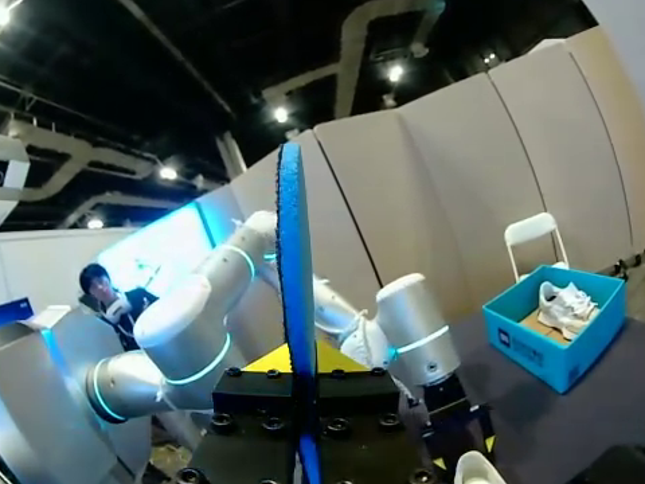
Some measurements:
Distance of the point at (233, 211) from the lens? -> 2060 mm
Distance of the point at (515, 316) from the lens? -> 758 mm
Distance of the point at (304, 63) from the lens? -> 3944 mm
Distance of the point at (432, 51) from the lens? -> 3995 mm
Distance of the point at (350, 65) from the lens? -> 4272 mm
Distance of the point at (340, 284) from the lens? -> 1801 mm
